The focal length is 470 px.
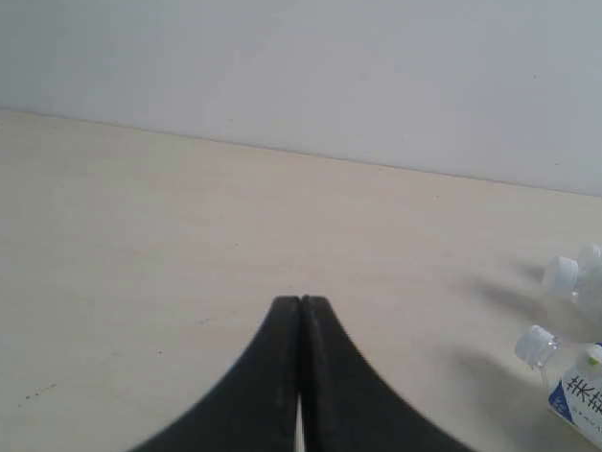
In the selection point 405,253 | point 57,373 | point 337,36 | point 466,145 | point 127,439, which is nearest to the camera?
point 127,439

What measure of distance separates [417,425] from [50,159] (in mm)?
579

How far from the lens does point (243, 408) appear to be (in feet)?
0.233

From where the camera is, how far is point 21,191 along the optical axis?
0.484 metres

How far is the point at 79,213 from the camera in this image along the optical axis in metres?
0.470

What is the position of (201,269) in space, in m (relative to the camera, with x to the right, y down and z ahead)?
(-0.090, 0.039, 0.432)

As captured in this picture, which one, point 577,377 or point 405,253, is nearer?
point 577,377

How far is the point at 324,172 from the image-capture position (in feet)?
2.141

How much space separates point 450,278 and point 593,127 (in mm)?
385

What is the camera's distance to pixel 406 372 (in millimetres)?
372

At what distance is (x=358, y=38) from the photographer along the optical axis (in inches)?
23.53

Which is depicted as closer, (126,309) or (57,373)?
(57,373)

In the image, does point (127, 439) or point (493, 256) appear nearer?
point (127, 439)

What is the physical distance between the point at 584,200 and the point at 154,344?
67.3 cm

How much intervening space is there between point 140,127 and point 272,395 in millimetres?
647

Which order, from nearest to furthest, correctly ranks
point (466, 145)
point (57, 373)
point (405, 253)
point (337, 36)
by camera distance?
point (57, 373)
point (405, 253)
point (337, 36)
point (466, 145)

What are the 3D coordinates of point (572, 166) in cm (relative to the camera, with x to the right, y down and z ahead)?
(41.3, -9.1, 72.2)

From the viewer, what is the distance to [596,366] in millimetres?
326

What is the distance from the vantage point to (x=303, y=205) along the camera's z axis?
56.2cm

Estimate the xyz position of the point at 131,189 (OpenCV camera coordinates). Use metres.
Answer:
(-0.188, -0.041, 0.525)

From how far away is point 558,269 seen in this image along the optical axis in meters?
0.458

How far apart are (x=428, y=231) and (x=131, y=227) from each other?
1.090 feet

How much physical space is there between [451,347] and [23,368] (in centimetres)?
32.1
